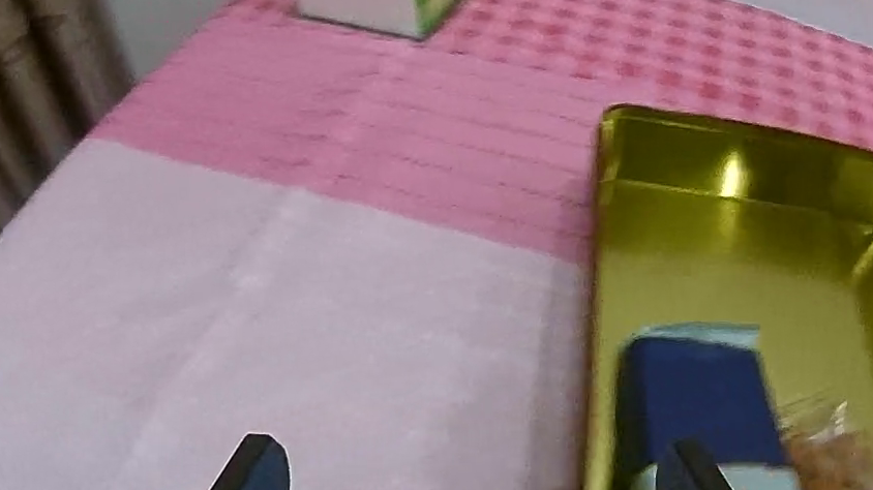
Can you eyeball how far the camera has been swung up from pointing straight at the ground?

40°

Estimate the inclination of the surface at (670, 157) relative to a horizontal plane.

88°

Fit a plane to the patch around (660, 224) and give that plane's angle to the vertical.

87°

